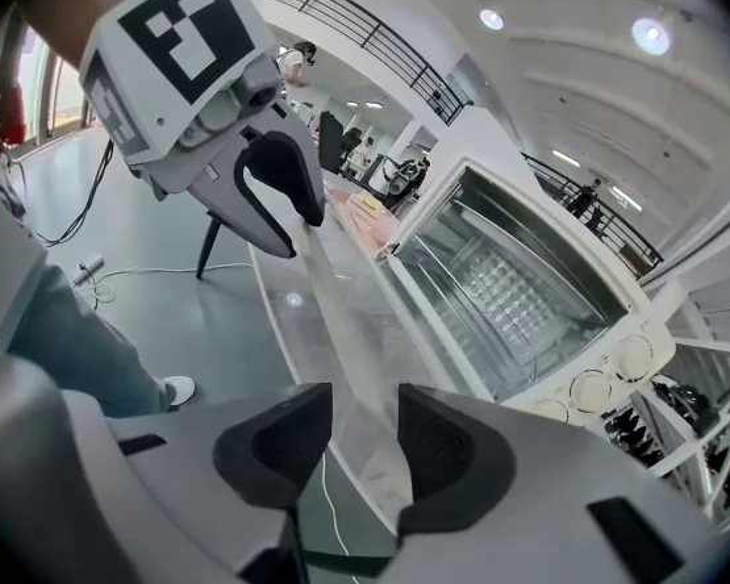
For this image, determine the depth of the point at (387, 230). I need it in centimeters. Depth: 51.9 cm.
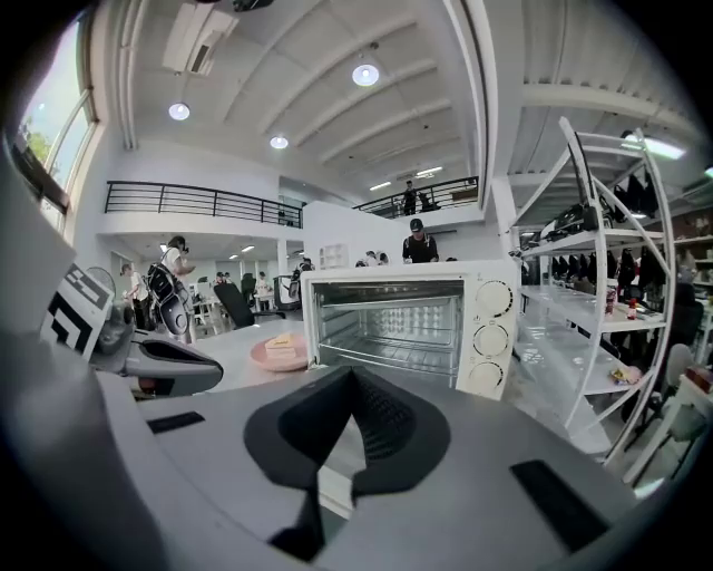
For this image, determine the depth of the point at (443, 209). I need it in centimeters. Depth: 433.7 cm.
